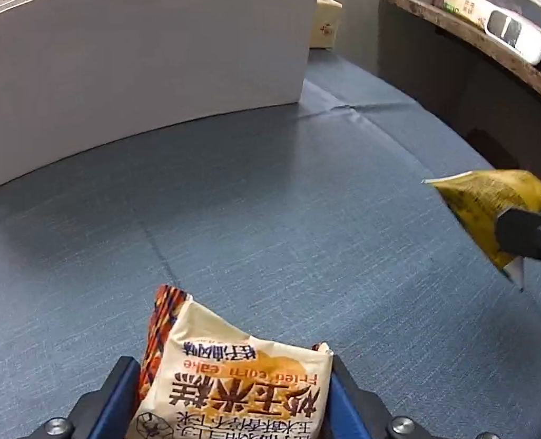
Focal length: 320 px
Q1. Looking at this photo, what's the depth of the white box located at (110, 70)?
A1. 175 millimeters.

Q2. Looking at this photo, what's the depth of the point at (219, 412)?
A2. 85 millimeters.

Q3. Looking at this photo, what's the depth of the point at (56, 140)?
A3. 184 millimeters.

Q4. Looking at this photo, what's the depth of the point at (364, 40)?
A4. 621 millimeters.

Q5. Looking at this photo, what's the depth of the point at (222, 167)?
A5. 205 millimeters.

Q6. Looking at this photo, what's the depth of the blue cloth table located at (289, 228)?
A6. 177 millimeters.

